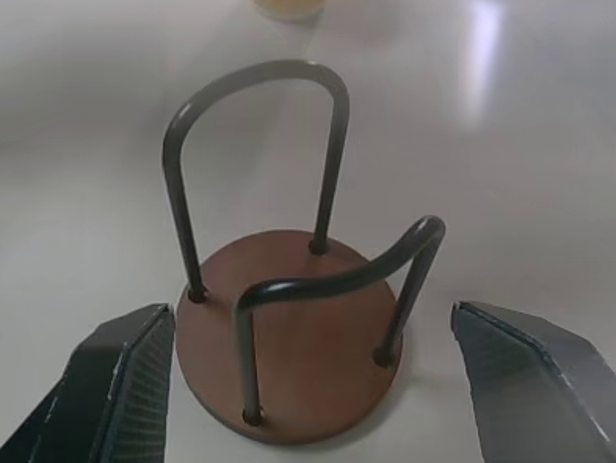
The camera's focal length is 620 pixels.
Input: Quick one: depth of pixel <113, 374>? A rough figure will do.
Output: 7 cm.
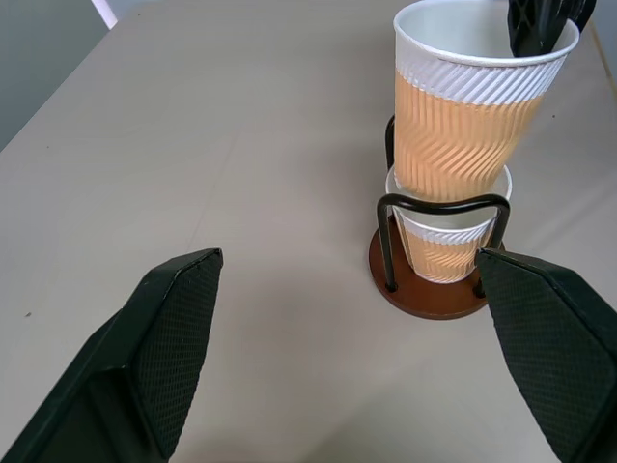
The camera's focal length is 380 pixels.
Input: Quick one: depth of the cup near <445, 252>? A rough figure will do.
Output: 24 cm.
